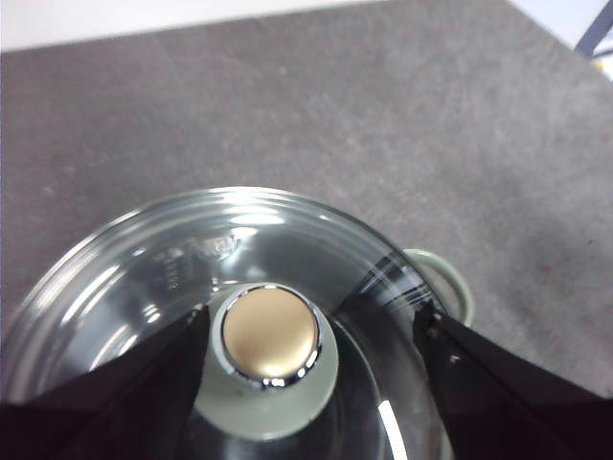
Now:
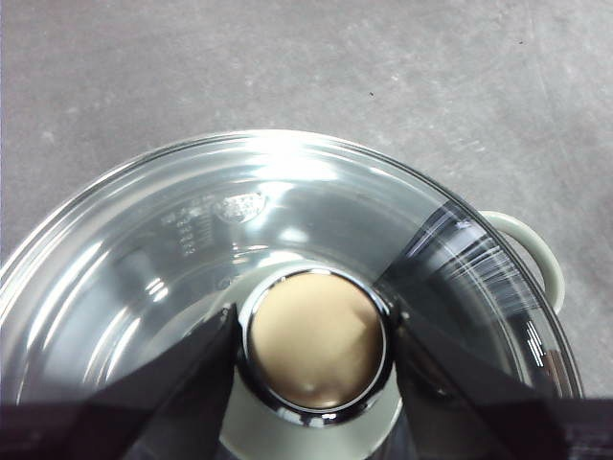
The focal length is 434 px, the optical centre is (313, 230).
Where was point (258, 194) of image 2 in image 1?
[231, 237]
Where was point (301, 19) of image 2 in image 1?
[270, 92]
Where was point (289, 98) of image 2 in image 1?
[260, 157]
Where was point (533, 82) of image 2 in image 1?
[468, 144]
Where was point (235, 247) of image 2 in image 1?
[214, 282]
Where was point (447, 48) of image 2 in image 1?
[395, 116]
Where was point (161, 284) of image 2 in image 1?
[154, 309]
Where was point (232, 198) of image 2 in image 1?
[209, 241]
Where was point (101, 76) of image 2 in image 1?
[95, 140]
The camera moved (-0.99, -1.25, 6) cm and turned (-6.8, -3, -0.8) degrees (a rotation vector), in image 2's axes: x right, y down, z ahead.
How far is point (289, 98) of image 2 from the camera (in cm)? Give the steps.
Same point in image 1: (260, 157)
Lens distortion: small
With the camera's turn undone = (260, 157) rotated by (6.8, 3, 0.8) degrees = (283, 103)
Parallax in x = 283 - 289 = -6 px, too small to triangulate
Depth ~ 42.3 cm
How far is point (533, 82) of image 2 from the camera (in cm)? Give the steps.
Same point in image 1: (468, 144)
Lens distortion: small
With the camera's turn undone = (468, 144) rotated by (6.8, 3, 0.8) degrees = (501, 89)
Parallax in x = 501 - 533 = -32 px
Pixels from centre = 501 - 313 = 188 px
Depth = (focal length * move right - pixels from centre * move ahead) / parallax = (434 * (-0.99) - 188 * 6) / (-32) = (-429.66 - 1128) / (-32) = -1557.66 / (-32) = 48.7 cm
